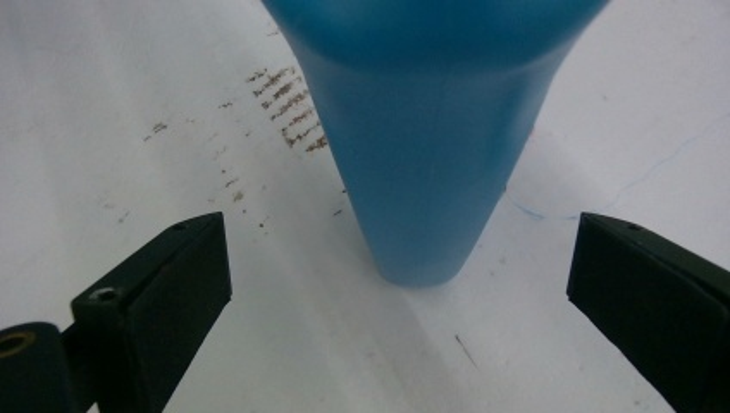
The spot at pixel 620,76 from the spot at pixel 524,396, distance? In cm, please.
Just about 17.7 centimeters.
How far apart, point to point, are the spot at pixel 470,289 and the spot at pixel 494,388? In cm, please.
Straight line: 4.3 centimeters.
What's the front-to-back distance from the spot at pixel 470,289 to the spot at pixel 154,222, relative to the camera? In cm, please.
It's 3.1 centimeters deeper.
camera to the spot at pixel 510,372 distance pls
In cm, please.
It's roughly 16.2 centimeters from the lens.
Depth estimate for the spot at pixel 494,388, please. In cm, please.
Somewhere near 16.1 centimeters.
